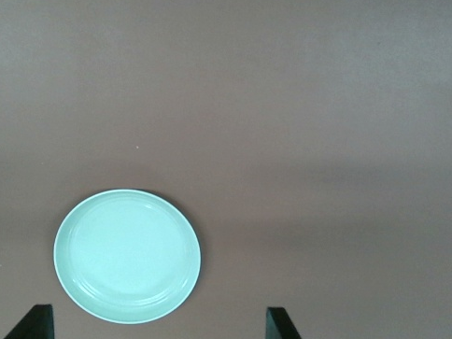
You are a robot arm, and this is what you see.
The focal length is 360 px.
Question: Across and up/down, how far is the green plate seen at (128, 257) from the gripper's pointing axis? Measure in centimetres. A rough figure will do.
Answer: Left by 7 centimetres, down by 8 centimetres

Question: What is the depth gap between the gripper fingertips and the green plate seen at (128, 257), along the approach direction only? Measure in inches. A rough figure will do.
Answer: 13 inches

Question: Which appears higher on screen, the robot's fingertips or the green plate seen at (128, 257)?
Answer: The green plate seen at (128, 257)

